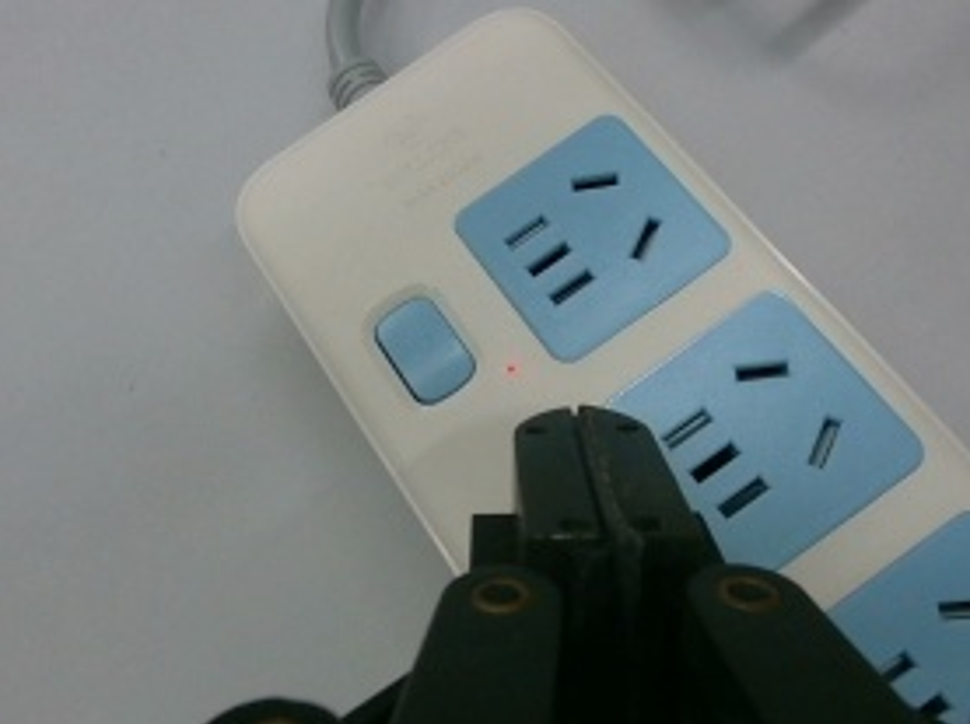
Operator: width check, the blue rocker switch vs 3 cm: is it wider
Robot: No.
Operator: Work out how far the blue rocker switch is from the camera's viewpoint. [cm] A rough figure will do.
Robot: 12 cm.
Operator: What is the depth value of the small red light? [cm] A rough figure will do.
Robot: 12 cm.
